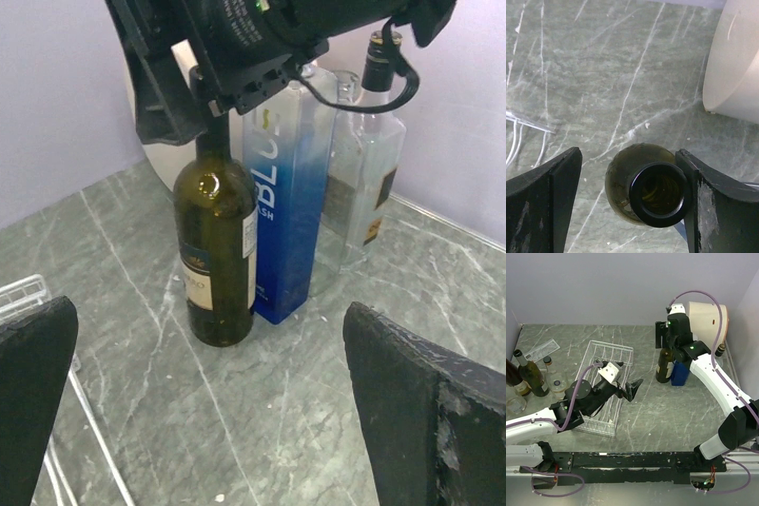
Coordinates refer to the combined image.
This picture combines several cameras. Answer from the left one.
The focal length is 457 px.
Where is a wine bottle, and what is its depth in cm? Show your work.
Location: (214, 249)
Edges: (175, 208), (256, 204)
Apparent span = √((256 − 175)² + (208 − 204)²) = 81 px
Real span ≈ 6.8 cm
Depth = focal length × real span / apparent span = 457 × 6.8 / 81 = 38.4 cm
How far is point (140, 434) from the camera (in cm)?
43.1
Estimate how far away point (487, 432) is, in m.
0.068
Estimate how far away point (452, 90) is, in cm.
60.6
